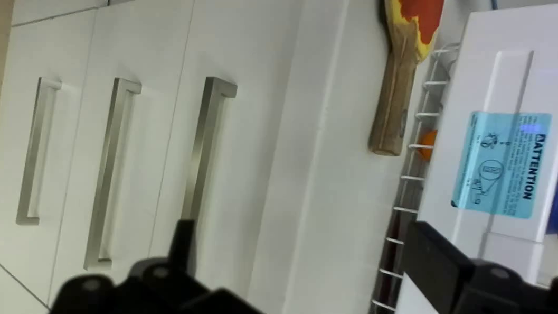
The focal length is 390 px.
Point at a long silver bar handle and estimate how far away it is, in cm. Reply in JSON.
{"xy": [125, 86], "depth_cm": 48.1}
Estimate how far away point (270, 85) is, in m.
0.353
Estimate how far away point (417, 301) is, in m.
0.387
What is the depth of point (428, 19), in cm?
37.9
